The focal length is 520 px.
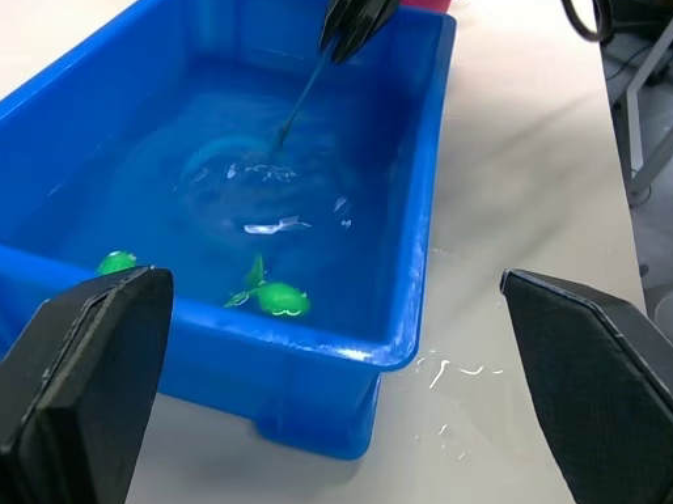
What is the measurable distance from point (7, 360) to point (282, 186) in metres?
0.234

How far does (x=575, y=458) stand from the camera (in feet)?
0.245

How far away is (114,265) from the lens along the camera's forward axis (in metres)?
0.229

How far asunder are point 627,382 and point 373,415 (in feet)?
0.500

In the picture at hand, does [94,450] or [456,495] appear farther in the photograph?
[456,495]

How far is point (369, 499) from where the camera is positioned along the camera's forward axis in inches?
7.88

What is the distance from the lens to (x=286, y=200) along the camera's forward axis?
0.919 ft

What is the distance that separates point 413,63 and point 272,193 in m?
0.129

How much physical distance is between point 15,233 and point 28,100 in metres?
0.059

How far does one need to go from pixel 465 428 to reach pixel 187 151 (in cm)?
21.2

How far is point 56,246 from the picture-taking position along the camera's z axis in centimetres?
23.4

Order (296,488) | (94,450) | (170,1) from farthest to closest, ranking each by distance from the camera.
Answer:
1. (170,1)
2. (296,488)
3. (94,450)

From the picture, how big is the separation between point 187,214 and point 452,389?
156mm

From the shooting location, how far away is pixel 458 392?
0.236 metres

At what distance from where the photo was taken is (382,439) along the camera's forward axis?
0.706 ft

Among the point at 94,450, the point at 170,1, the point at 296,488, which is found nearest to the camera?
the point at 94,450

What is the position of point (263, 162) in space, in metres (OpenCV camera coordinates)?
(-0.043, -0.052, 0.300)

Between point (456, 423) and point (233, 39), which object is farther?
point (233, 39)

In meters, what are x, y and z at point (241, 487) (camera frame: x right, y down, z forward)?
(-0.037, 0.090, 0.194)

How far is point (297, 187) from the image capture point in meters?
0.289

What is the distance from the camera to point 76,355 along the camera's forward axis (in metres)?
0.060

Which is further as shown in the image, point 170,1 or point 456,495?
point 170,1

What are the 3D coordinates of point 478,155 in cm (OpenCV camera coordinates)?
(10.2, -7.0, 37.3)
